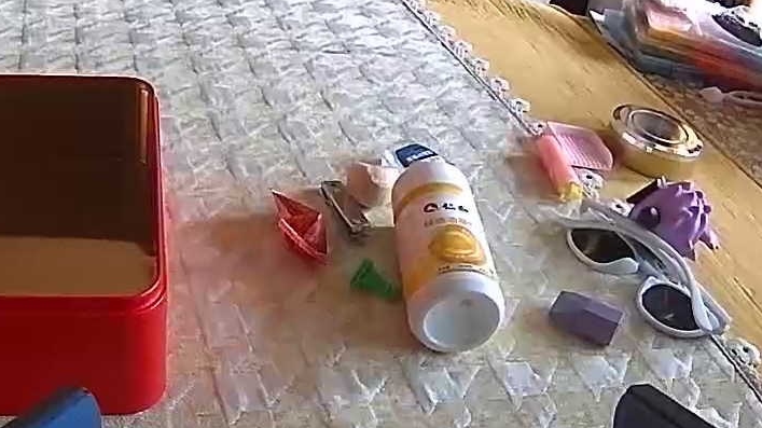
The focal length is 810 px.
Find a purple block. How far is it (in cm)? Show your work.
Position in the image: (584, 315)
Edge pixels: (554, 300), (615, 331)
Size in the image = sqrt((615 - 554)^2 + (331 - 300)^2) = 68 px
True size: about 3.6 cm
Depth = focal length * true size / size in the image = 810 * 3.6 / 68 = 42.9 cm
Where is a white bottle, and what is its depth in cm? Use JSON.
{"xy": [446, 256], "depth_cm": 37.0}
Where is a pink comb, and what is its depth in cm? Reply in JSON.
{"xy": [577, 152], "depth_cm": 56.8}
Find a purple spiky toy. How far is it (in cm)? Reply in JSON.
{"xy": [676, 216], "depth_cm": 45.0}
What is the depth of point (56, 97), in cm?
41.9
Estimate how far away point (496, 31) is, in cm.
75.5
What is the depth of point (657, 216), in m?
0.454
